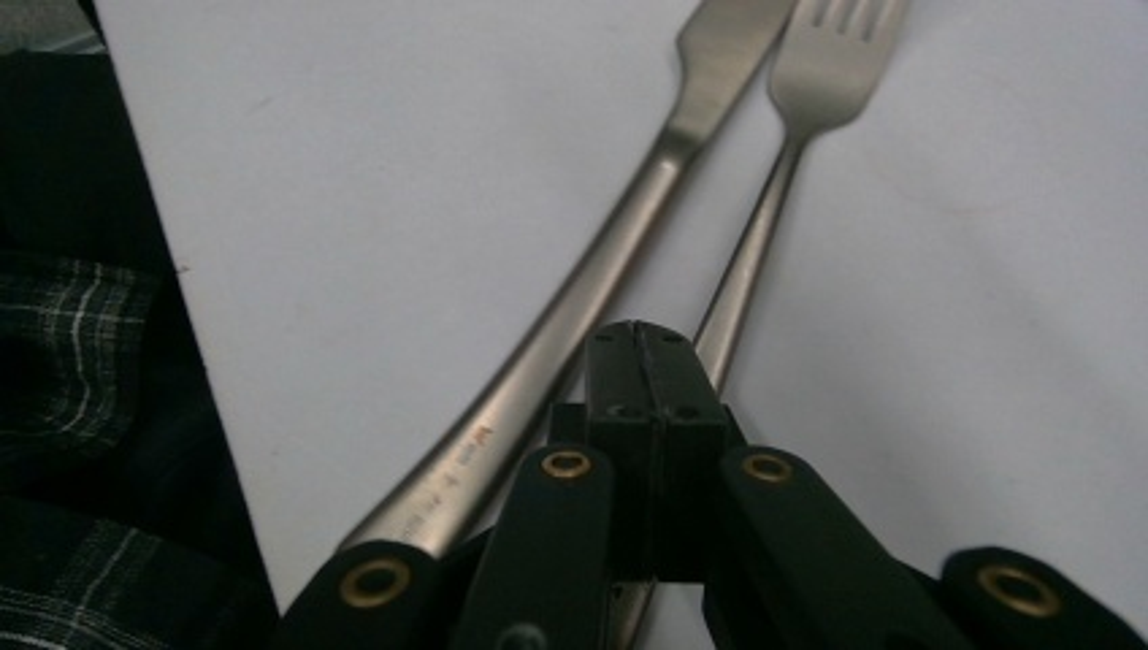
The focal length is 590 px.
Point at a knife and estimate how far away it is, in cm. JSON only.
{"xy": [651, 204], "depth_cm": 12.3}
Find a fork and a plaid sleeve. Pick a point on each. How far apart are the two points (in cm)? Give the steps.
Fork: at (813, 69), depth ≈ 13.3 cm
Plaid sleeve: at (66, 353), depth ≈ 20.4 cm
Gap in the image plane ≈ 24.2 cm
Depth gap = 20.4 - 13.3 = 7.1 cm
Total distance = sqrt(gap in the image plane^2 + depth gap^2) = sqrt(24.2^2 + 7.1^2) = 25.2 cm
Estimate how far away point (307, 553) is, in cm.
11.0
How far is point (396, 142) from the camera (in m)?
0.140
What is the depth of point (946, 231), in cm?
12.2
